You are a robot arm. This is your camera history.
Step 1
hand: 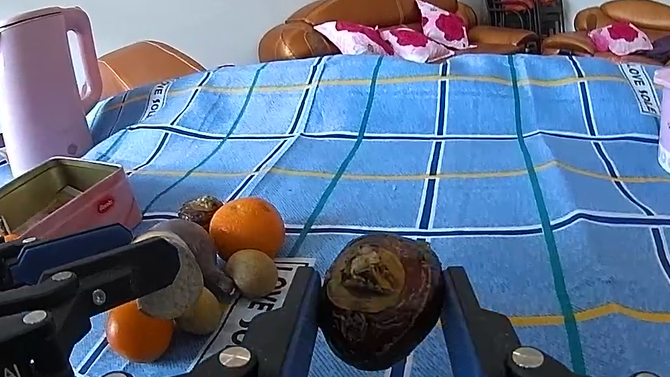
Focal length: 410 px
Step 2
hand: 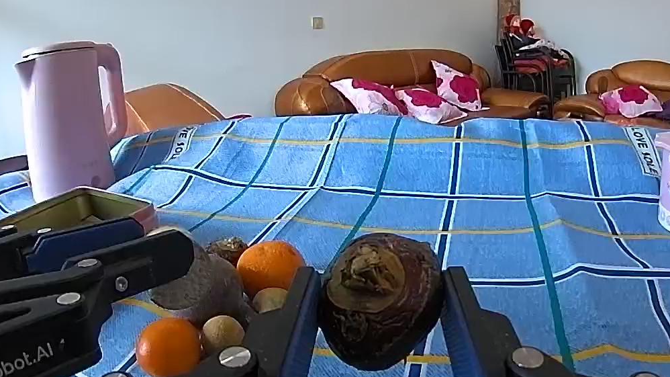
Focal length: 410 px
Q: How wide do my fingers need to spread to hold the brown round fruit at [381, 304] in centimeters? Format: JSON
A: {"value_cm": 3.3}
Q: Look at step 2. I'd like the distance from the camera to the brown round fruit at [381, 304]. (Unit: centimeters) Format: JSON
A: {"value_cm": 10.2}
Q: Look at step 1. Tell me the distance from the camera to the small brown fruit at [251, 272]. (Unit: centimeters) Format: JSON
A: {"value_cm": 20.7}
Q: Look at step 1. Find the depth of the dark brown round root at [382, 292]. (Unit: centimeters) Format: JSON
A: {"value_cm": 10.4}
